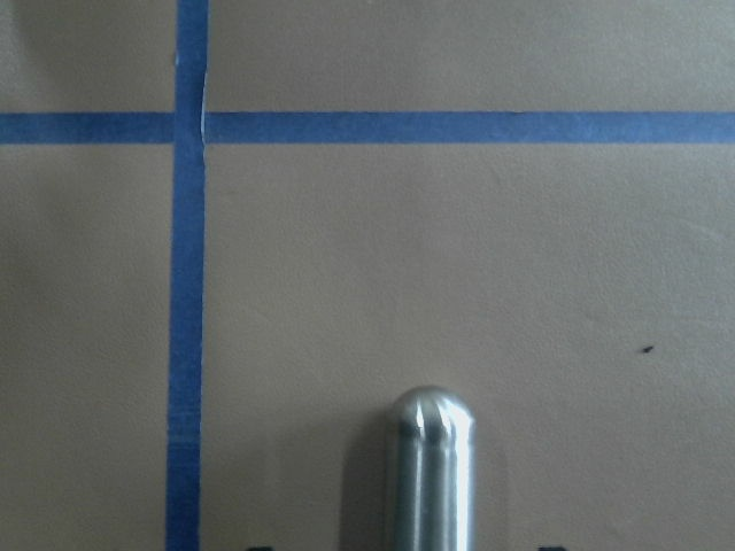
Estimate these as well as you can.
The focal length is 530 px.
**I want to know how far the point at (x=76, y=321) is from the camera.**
15.9 cm.

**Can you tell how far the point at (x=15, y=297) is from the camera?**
15.9 cm.

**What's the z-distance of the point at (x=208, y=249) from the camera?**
16.0 cm.

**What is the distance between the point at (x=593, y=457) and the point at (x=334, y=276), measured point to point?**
9.3 cm.

